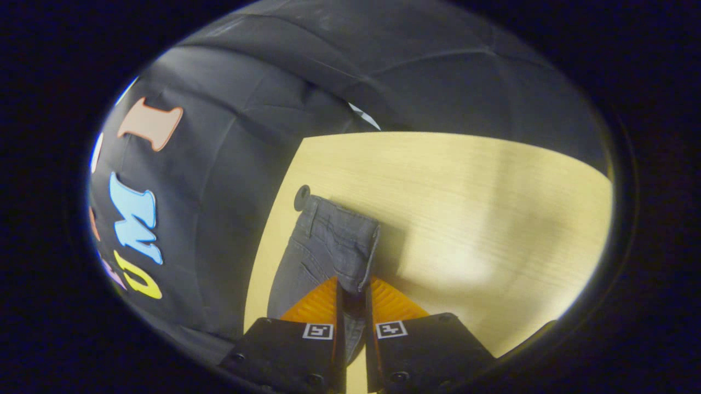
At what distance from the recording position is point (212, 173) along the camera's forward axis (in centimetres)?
40.9

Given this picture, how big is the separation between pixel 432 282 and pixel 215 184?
58.3cm

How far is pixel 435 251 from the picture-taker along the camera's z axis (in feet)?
0.449

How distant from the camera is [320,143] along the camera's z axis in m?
0.363

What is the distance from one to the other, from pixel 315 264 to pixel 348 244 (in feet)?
0.237

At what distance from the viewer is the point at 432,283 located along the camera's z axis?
125 millimetres

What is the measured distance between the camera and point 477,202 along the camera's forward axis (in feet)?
0.413

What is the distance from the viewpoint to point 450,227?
0.447 feet

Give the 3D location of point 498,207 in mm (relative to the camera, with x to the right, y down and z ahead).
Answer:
(122, 5, 111)

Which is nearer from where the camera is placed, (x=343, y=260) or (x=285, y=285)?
(x=343, y=260)

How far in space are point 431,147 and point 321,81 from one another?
446mm

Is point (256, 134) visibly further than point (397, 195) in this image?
Yes

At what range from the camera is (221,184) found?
433 millimetres

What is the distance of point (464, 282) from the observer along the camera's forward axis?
0.107m

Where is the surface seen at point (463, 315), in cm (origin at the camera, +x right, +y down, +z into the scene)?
(8.8, 10.2, 9.1)

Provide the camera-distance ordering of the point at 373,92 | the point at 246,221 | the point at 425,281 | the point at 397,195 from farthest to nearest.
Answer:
1. the point at 246,221
2. the point at 373,92
3. the point at 397,195
4. the point at 425,281

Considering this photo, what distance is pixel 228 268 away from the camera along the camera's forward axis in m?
0.479

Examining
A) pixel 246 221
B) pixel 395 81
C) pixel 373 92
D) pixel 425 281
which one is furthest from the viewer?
pixel 246 221

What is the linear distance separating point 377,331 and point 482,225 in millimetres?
120

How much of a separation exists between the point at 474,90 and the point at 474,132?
5.67 inches

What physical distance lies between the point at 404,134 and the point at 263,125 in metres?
0.467

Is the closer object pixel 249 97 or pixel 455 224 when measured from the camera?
pixel 455 224

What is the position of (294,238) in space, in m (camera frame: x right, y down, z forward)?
(-0.080, 0.058, 0.236)
